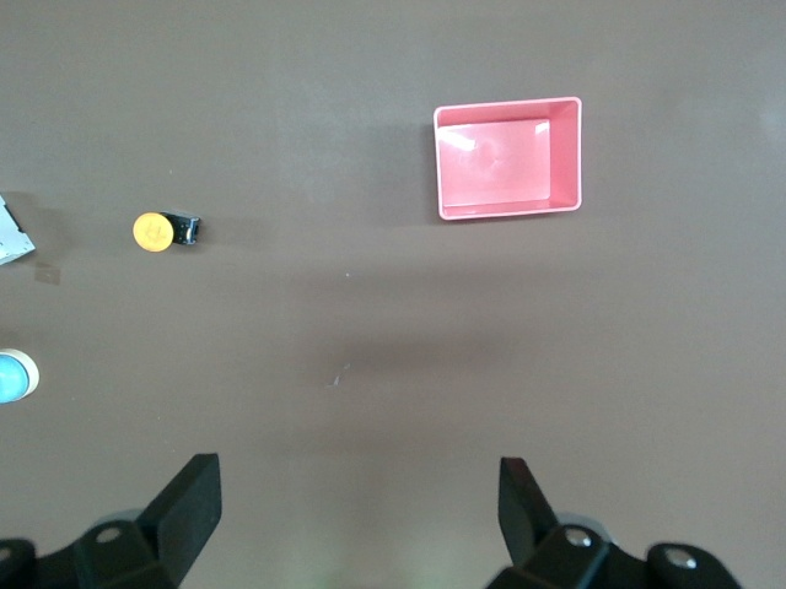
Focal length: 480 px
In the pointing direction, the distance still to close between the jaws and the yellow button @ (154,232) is 32.3 centimeters.
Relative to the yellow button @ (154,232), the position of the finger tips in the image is lower.
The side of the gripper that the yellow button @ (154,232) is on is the left.
